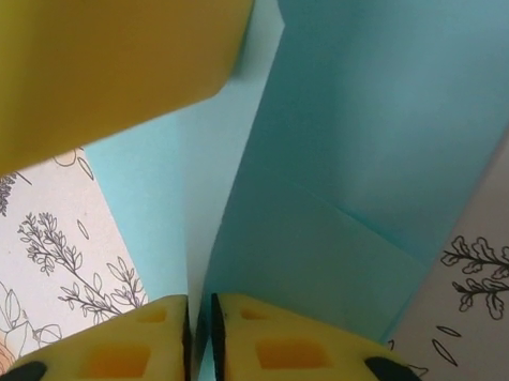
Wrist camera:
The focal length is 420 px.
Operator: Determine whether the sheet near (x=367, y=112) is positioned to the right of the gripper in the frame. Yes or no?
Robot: yes
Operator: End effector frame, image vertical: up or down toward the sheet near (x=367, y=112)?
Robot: up
